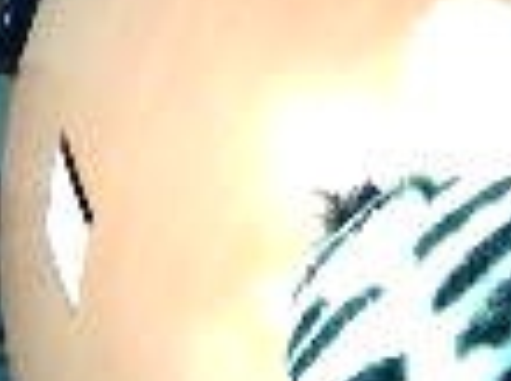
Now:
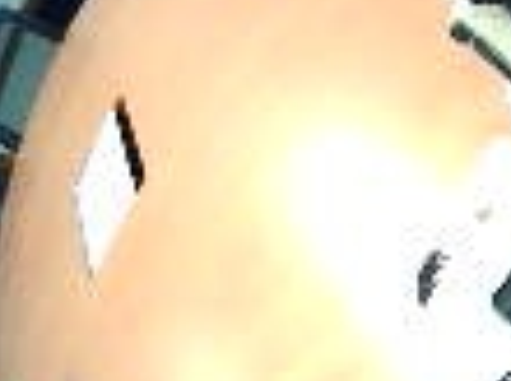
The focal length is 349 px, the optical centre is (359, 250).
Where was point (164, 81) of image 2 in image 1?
[95, 110]
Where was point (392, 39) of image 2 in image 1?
[279, 30]
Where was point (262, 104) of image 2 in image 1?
[173, 125]
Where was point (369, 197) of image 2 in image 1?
[277, 216]
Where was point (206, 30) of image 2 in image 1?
[121, 50]
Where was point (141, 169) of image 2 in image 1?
[88, 207]
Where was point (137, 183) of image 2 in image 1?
[88, 220]
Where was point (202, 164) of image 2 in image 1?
[135, 195]
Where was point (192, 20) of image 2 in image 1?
[110, 42]
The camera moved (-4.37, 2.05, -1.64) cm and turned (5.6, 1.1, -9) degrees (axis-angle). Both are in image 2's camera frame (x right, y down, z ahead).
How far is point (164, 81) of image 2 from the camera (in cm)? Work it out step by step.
In image 1: (95, 110)
Lens distortion: too large to triangulate
Estimated depth ≈ 29.4 cm
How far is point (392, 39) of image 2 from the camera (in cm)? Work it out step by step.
In image 1: (279, 30)
Lens distortion: too large to triangulate
Estimated depth ≈ 17.5 cm
